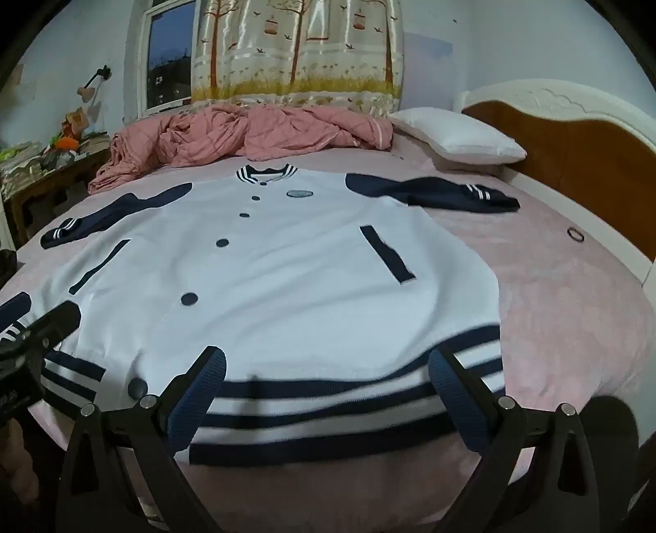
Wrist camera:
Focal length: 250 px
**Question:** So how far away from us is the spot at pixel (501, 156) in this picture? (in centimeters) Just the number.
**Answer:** 72.7

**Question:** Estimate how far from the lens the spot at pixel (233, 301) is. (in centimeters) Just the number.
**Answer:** 23.1

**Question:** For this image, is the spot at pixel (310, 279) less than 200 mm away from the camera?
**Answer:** No.

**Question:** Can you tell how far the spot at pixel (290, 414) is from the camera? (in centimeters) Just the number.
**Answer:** 13.4

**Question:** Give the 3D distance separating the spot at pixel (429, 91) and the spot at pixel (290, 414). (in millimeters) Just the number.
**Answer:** 1696

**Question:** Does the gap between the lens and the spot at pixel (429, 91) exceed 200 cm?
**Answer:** No.

